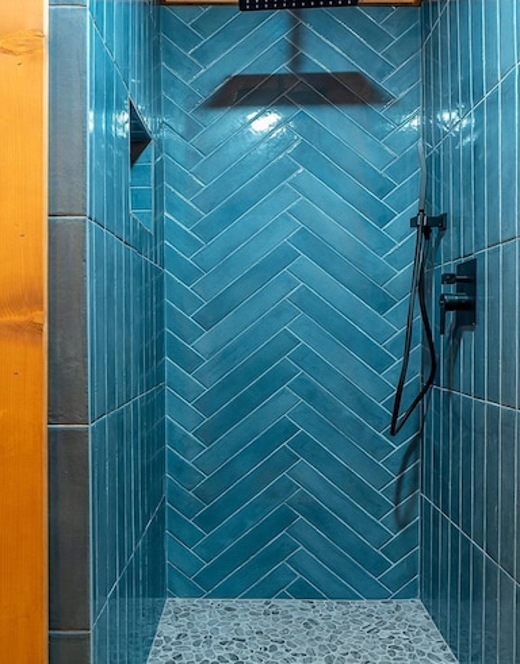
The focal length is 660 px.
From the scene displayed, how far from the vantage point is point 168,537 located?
244cm

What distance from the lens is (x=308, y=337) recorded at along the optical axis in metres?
2.44

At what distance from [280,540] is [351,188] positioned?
4.36 feet

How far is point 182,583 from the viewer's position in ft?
8.00

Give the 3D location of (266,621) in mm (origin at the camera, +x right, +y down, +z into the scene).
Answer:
(21, 988, 2242)

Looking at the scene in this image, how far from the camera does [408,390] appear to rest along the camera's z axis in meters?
2.45

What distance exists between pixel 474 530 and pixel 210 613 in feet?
3.30

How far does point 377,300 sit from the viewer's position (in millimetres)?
2442

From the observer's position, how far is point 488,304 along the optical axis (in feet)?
5.75

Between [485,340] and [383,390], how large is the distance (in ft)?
2.33

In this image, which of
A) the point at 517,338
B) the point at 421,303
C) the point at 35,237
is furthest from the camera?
the point at 421,303

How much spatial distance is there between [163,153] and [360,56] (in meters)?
0.82

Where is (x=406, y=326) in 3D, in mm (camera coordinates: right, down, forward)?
(529, -20, 2369)

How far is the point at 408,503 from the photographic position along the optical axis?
2.44 metres

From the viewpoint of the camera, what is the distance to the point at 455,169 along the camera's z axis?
2036 millimetres

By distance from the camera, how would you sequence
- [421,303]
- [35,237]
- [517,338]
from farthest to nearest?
[421,303] > [517,338] > [35,237]

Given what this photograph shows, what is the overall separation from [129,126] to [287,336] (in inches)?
39.1

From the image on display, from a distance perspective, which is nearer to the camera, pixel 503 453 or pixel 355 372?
pixel 503 453

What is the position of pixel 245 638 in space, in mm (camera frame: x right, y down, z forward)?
(-45, 985, 2107)

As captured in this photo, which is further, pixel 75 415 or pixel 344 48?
pixel 344 48

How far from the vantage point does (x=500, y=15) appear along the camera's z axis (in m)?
1.65

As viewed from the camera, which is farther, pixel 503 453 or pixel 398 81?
pixel 398 81

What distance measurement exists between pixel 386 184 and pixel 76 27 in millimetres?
1424
